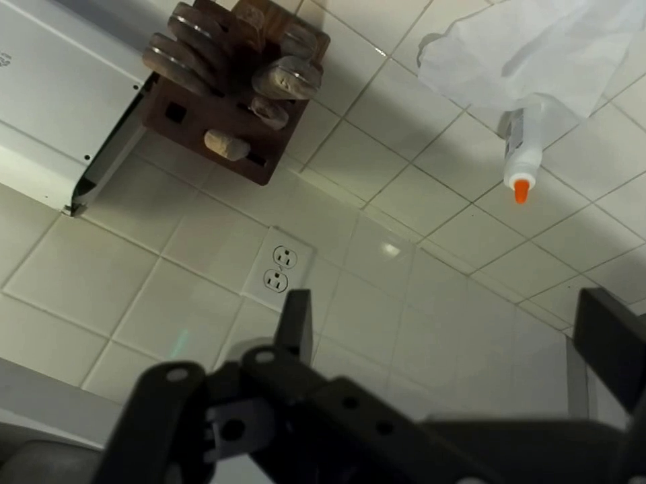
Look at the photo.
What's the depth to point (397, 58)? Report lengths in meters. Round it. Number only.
0.56
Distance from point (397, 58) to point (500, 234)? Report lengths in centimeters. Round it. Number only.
32
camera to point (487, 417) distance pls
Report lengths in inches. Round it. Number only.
28
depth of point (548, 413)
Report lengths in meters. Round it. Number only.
0.79
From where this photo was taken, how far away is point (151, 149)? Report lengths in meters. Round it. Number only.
0.64
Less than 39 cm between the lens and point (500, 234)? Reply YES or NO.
NO
